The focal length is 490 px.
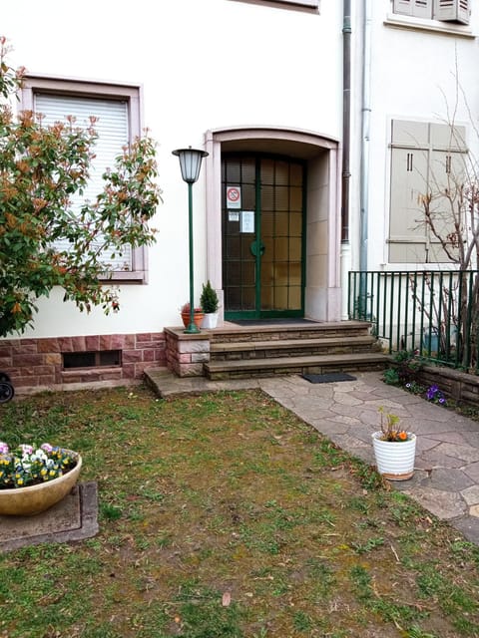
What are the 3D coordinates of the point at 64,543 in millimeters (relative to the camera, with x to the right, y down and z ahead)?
(-806, 1035, 2264)

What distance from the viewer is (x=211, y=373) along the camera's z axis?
198 inches

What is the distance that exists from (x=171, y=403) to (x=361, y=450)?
1.90 m

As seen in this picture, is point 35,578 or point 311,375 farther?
point 311,375

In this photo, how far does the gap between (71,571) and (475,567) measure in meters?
1.69

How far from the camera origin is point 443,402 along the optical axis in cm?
440

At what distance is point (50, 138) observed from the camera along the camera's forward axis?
381cm

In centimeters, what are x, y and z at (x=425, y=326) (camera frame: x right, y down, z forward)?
(239, 10, 631)

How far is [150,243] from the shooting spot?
17.7 ft

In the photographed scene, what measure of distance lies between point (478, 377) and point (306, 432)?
66.5 inches

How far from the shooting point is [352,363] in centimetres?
547

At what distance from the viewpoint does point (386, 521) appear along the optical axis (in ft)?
7.99

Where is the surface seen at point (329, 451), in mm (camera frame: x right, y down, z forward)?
(607, 889, 3307)

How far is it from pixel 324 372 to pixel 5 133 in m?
3.76

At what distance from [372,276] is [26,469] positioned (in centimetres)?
451

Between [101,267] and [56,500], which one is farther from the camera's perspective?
[101,267]

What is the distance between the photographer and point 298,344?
5492 millimetres

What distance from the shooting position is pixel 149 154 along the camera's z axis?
446cm

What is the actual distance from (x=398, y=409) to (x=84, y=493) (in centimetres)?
271

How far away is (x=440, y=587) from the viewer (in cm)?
193

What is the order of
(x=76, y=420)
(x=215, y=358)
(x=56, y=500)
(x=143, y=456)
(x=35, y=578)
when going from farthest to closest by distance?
(x=215, y=358) > (x=76, y=420) > (x=143, y=456) > (x=56, y=500) > (x=35, y=578)

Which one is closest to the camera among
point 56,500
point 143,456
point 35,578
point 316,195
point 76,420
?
point 35,578

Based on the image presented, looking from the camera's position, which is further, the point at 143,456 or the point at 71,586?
the point at 143,456
